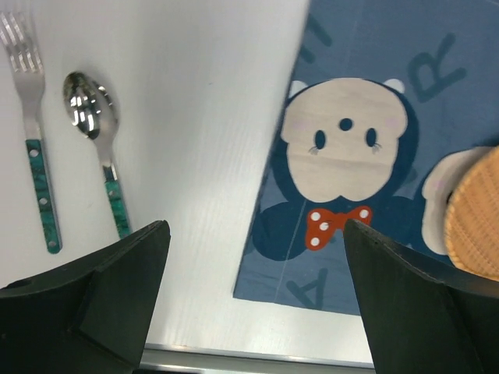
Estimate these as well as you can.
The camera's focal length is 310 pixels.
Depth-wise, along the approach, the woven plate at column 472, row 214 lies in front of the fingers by 12.0 cm.
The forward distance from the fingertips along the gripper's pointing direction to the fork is 16.0 cm.
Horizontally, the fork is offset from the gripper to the left.
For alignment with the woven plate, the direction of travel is right.
